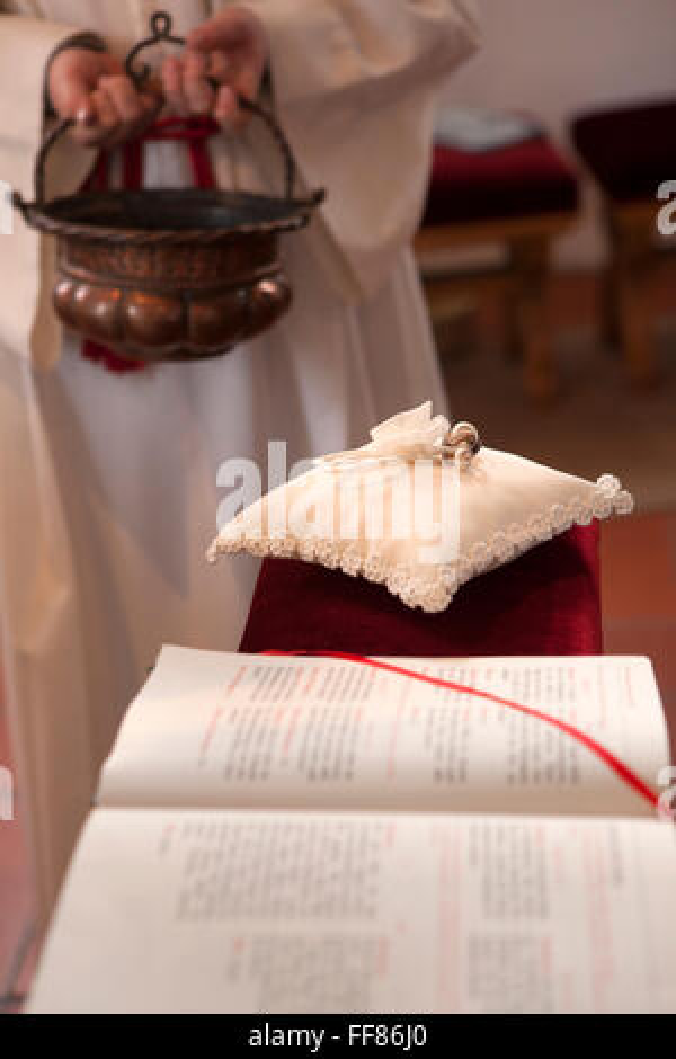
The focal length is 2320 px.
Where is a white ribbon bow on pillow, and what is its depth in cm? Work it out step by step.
Position in the image: (413, 440)
Edges: (316, 460), (476, 431)
Apparent size = √((476 − 316)² + (460 − 431)²) = 163 px
True size ≈ 9.5 cm
Distance = focal length × true size ÷ apparent size = 2320 × 9.5 ÷ 163 = 135.2 cm
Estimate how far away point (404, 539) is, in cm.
129.8
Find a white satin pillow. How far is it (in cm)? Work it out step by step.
Position in the image: (417, 508)
Edges: (219, 535), (625, 494)
Apparent size = √((625 − 219)² + (535 − 494)²) = 408 px
True size ≈ 23.4 cm
Distance = focal length × true size ÷ apparent size = 2320 × 23.4 ÷ 408 = 133.1 cm
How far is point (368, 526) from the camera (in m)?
1.314
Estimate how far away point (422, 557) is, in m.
1.288
